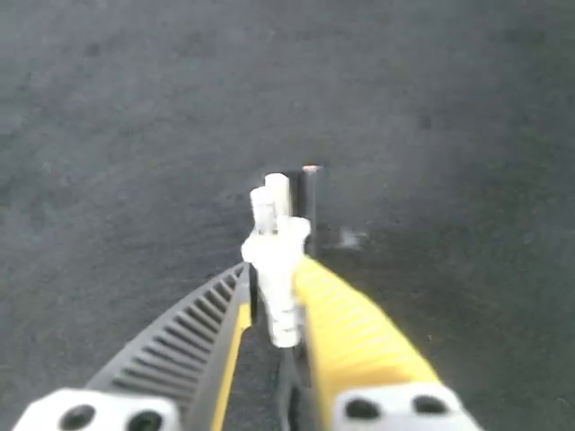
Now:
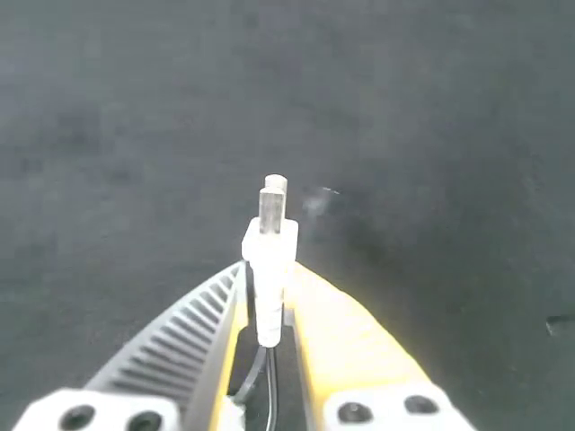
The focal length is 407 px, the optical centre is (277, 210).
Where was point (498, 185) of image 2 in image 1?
out of view
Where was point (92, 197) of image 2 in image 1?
out of view
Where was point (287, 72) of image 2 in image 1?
out of view
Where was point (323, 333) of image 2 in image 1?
moved
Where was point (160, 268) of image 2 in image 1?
[112, 319]
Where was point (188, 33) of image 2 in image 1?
out of view
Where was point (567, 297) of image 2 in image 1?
out of view
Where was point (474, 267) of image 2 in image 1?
out of view
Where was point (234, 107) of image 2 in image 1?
[211, 58]
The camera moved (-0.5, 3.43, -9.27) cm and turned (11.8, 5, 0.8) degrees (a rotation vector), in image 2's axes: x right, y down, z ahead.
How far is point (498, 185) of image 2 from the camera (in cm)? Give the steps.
In image 1: out of view, so can't triangulate
Depth ≈ 22.4 cm
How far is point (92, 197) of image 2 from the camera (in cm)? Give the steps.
In image 1: out of view, so can't triangulate
Depth ≈ 20.5 cm
